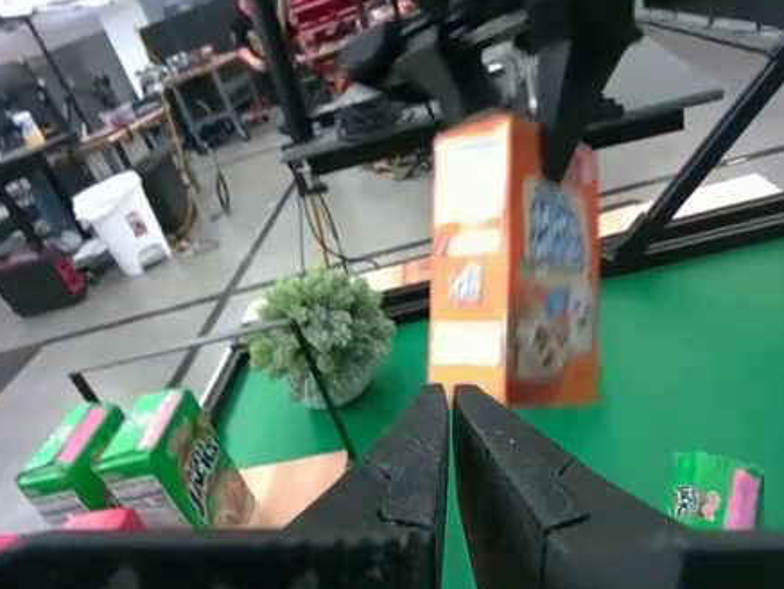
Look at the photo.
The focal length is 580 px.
how long is the thing, the white bin located at [110, 205]
In meters, please. 0.626
Verify: width of the white bin located at [110, 205] > 0.8 meters? No
Give me the depth of the orange box located at [512, 221]. In meters, please. 0.235
